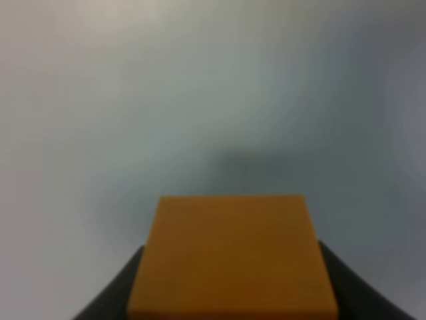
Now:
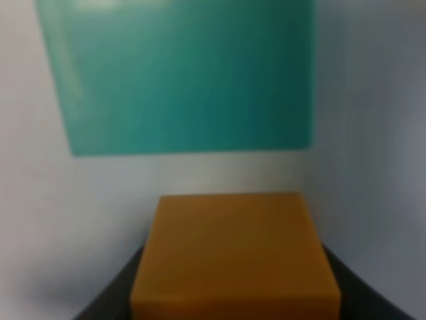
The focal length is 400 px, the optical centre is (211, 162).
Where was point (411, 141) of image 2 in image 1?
out of view
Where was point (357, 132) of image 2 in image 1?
out of view
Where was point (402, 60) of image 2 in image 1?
out of view
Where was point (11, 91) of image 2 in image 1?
out of view
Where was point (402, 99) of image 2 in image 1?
out of view
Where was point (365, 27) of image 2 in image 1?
out of view
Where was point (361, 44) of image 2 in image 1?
out of view
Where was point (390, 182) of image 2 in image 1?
out of view
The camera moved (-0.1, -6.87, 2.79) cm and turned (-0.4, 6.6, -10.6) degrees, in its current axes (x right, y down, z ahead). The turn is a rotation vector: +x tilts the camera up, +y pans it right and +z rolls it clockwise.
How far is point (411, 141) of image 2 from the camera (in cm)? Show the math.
Same point in image 1: out of view, so can't triangulate
Depth by eye: about 11.1 cm
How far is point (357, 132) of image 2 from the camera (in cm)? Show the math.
Same point in image 1: out of view, so can't triangulate
Depth by eye: about 10.9 cm
